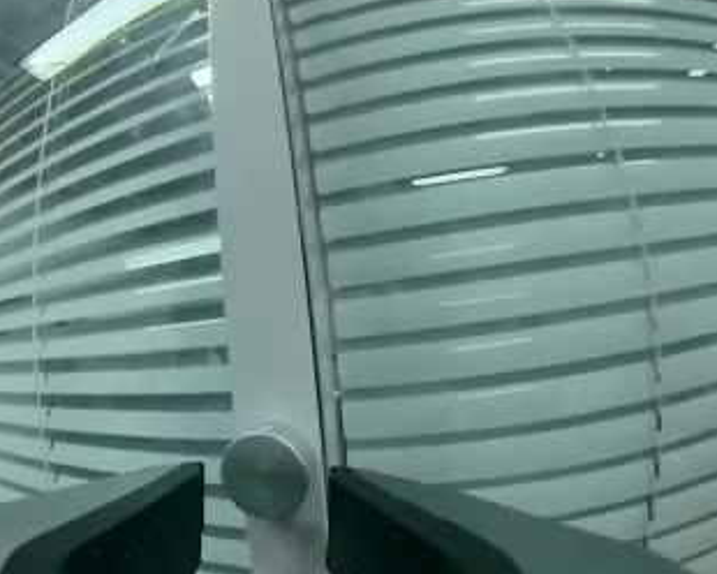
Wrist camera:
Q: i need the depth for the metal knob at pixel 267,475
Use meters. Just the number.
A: 0.098
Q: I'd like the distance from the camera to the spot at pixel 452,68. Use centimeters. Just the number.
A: 16.7
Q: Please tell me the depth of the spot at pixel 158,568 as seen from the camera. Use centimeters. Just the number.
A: 5.7
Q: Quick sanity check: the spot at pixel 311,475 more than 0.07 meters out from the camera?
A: Yes.
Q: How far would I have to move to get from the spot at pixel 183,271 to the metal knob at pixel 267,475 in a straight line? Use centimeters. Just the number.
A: 11.3
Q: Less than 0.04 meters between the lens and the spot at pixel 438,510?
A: No.
